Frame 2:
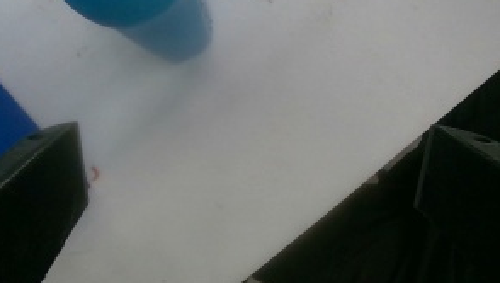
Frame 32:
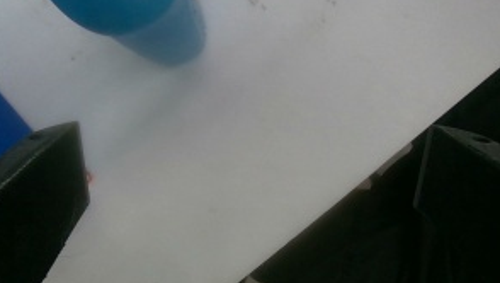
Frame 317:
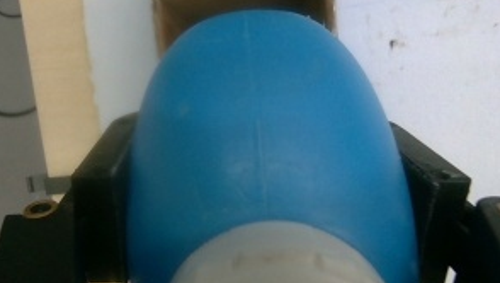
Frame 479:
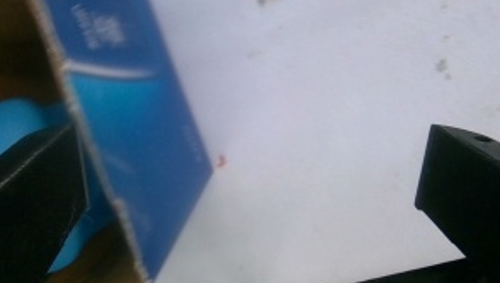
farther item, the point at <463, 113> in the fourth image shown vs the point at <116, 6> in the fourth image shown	the point at <463, 113> in the fourth image shown
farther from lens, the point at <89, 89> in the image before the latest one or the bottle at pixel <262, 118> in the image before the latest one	the point at <89, 89> in the image before the latest one
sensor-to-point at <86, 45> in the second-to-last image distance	39.1 cm
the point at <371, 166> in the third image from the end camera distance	30.0 cm
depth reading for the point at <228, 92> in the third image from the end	28.3 cm
